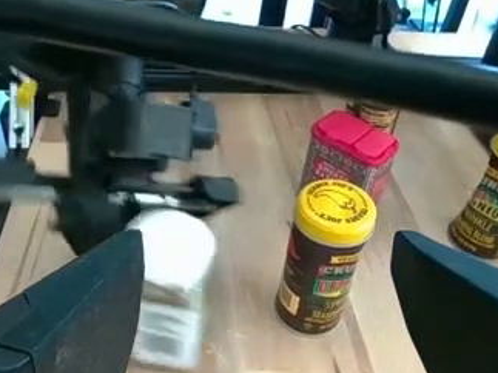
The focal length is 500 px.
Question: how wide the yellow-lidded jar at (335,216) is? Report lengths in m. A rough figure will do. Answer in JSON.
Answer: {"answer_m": 0.04}

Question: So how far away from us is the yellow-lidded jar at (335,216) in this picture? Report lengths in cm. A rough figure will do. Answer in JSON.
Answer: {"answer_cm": 30}

